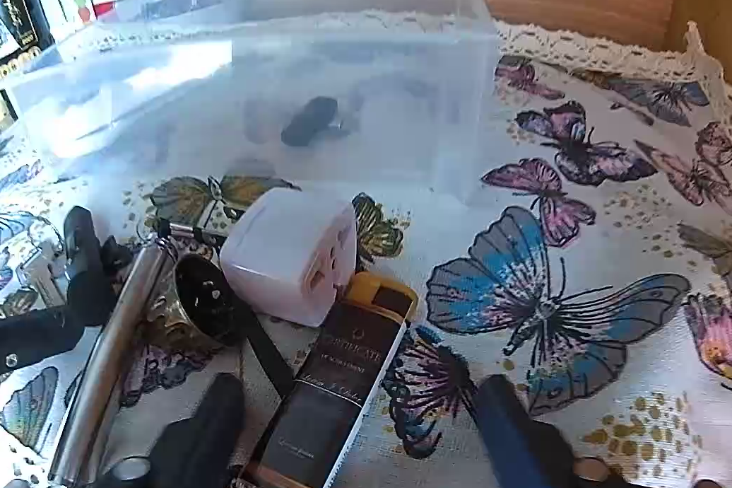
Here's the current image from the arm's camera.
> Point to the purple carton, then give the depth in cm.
I don't see any purple carton in this image.
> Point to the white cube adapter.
x=293, y=263
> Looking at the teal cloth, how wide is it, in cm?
I don't see any teal cloth in this image.
